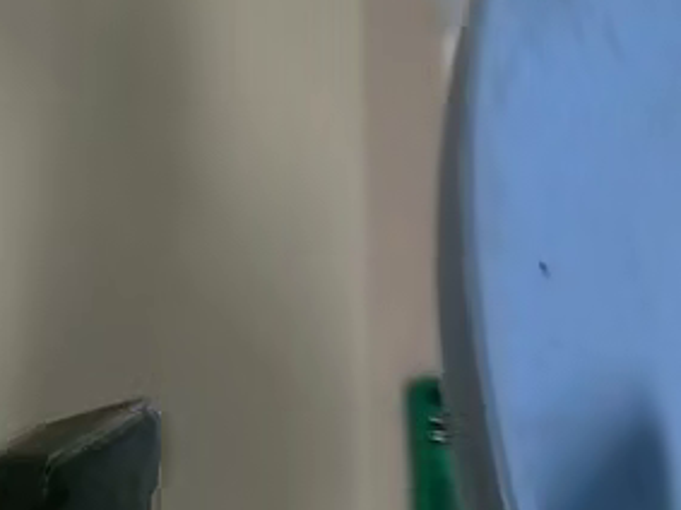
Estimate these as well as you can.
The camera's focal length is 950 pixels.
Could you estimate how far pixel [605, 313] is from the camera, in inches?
It's about 4.7 in away.

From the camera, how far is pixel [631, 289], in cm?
The depth is 12.4 cm.

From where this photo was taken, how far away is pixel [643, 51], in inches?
Depth: 5.5 in.

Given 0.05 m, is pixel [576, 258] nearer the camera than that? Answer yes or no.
no

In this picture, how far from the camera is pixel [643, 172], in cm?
Depth: 13.5 cm.

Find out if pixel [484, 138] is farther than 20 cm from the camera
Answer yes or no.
no

